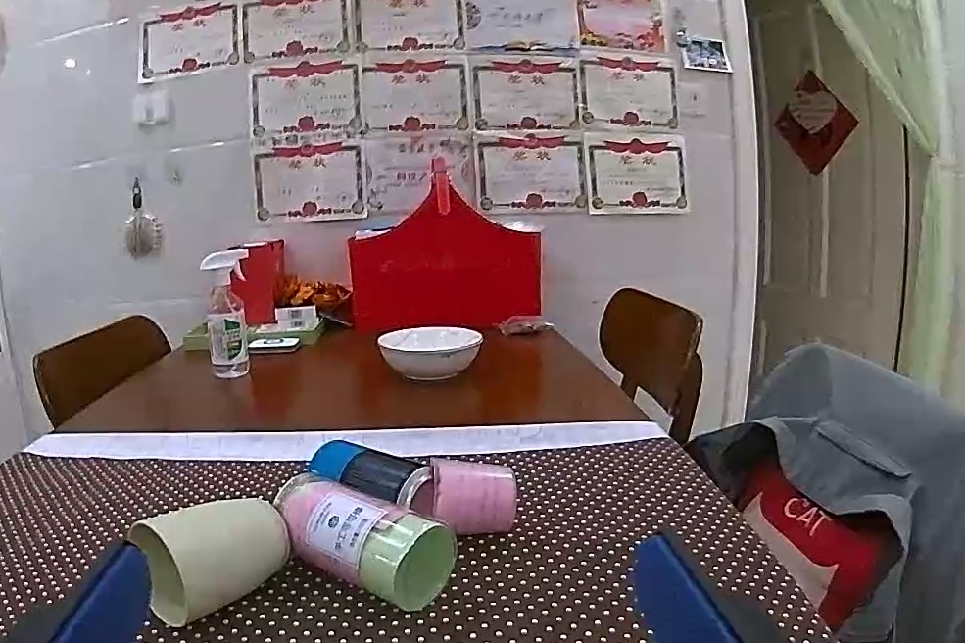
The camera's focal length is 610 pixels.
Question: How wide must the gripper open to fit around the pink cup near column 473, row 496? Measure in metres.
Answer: 0.068

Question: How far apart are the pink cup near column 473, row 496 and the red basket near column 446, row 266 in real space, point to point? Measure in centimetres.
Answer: 85.5

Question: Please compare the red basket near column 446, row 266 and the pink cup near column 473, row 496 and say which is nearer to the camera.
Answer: pink cup

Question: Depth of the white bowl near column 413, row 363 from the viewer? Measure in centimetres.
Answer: 91.7

